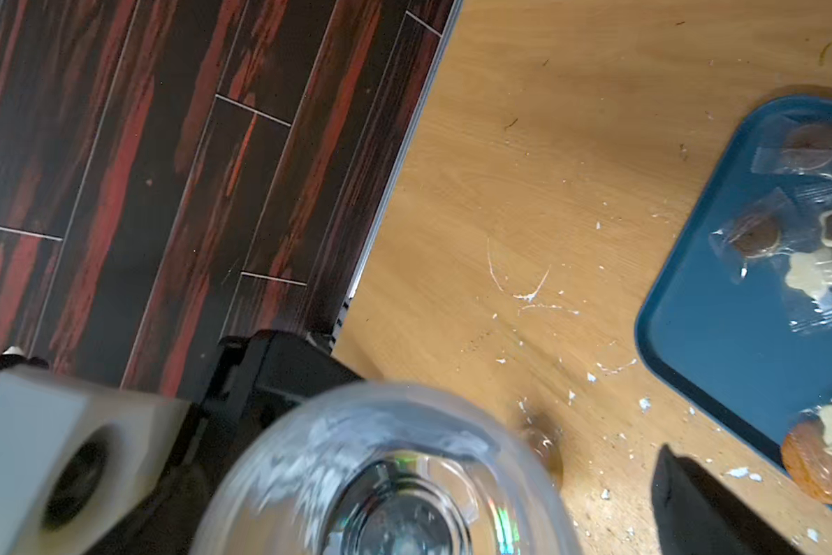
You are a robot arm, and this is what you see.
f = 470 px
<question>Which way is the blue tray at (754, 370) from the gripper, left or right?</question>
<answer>right</answer>
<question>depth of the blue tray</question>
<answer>32.8 centimetres</answer>
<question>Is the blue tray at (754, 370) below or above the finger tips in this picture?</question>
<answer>above</answer>
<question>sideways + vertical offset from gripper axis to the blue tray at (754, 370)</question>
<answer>22.8 centimetres to the right / 14.7 centimetres down</answer>
